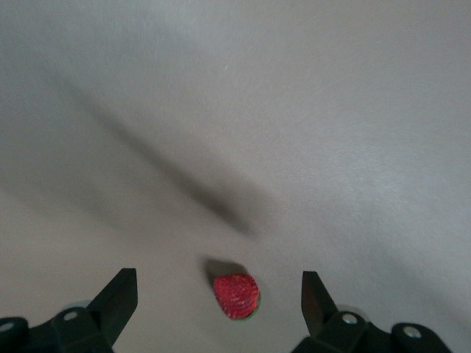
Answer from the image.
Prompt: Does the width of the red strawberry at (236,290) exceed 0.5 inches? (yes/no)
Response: Yes

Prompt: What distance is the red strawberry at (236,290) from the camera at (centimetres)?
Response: Approx. 20.5 centimetres

